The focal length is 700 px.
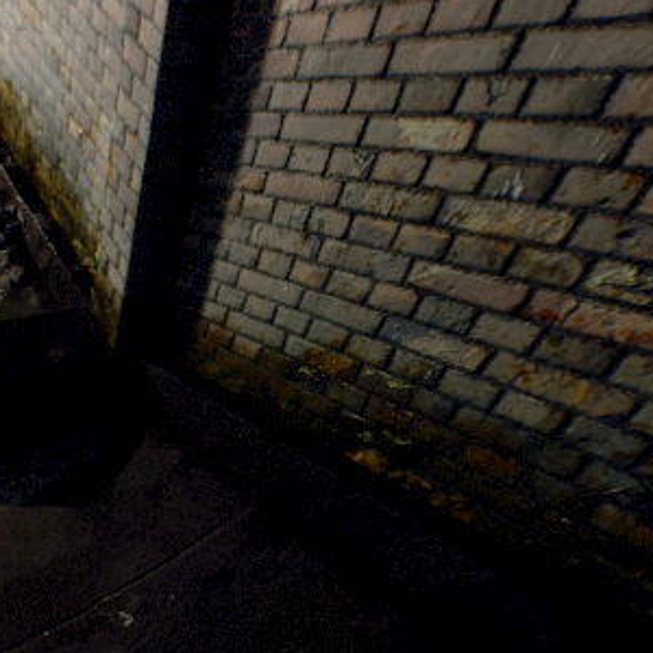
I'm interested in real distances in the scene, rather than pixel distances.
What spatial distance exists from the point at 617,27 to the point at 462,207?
18.3 inches

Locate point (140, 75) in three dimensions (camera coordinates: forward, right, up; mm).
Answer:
(2241, -597, 785)

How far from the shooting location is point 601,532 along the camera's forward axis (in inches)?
59.2

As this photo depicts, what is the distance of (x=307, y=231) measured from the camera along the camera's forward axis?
2083 millimetres

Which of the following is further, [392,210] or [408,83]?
[392,210]

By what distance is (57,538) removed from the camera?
235cm

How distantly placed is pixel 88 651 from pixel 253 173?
1523 mm

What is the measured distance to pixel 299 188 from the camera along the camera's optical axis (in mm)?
2080

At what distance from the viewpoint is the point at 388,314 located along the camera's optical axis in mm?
1885

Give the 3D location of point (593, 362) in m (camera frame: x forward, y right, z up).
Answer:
(1.46, 0.54, -0.08)

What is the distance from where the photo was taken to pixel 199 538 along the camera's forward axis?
217 cm

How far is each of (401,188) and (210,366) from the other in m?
1.22

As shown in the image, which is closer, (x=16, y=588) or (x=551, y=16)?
(x=551, y=16)

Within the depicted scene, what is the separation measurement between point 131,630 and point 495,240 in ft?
4.82

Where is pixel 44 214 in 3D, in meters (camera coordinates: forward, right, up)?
(3.70, -1.52, 0.58)

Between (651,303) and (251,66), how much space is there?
137cm

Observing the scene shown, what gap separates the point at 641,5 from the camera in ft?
4.20

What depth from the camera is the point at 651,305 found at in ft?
4.43

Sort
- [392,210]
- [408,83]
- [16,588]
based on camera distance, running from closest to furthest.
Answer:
1. [408,83]
2. [392,210]
3. [16,588]

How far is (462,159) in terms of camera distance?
1.62m

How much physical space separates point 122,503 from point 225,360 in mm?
640

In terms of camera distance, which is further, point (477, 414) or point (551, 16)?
point (477, 414)

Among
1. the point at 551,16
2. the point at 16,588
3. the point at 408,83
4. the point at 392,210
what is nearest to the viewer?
the point at 551,16
